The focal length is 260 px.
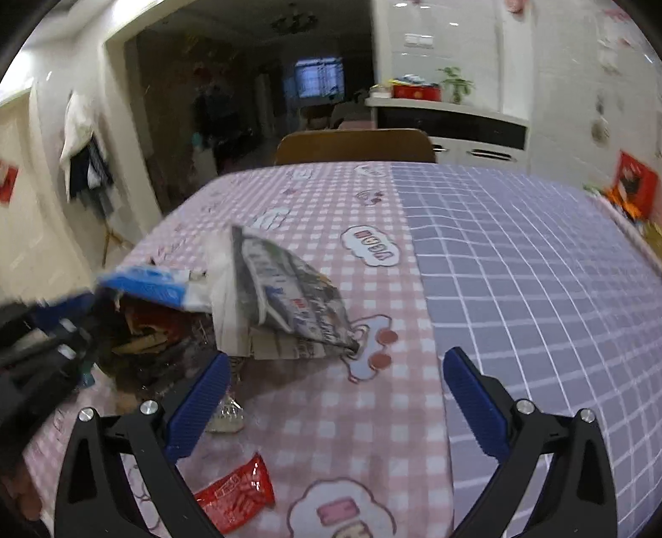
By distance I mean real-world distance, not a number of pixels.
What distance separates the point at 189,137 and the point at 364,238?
12.465 feet

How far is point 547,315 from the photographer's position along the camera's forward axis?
193mm

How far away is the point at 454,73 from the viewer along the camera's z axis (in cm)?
104.6

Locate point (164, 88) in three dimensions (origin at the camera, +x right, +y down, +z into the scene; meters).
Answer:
(-2.121, -2.308, 2.197)

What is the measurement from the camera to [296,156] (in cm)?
66.1

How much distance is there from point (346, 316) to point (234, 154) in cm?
456.5

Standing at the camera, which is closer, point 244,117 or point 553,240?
point 553,240

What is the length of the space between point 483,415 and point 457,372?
0.026 metres

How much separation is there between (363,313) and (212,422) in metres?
0.156

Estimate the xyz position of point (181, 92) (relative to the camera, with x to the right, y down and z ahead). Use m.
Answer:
(-2.087, -2.463, 2.560)

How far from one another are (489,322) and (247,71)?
5532 mm

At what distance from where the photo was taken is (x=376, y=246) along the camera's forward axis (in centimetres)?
31.3

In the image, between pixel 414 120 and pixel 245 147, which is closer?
pixel 414 120

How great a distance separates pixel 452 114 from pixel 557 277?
1.173 metres

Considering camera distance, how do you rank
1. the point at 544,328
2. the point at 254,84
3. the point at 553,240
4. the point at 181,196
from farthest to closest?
1. the point at 254,84
2. the point at 181,196
3. the point at 553,240
4. the point at 544,328

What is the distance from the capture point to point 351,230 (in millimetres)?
348

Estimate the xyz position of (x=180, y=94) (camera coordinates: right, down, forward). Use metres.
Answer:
(-2.092, -2.432, 2.560)

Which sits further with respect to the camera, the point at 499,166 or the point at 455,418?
the point at 499,166

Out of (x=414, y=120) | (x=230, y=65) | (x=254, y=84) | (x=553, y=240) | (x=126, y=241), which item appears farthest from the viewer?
(x=254, y=84)

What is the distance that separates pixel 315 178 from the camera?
1.749 ft

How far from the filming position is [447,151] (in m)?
1.148

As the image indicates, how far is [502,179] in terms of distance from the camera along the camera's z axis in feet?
1.656

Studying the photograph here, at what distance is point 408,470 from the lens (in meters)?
0.118
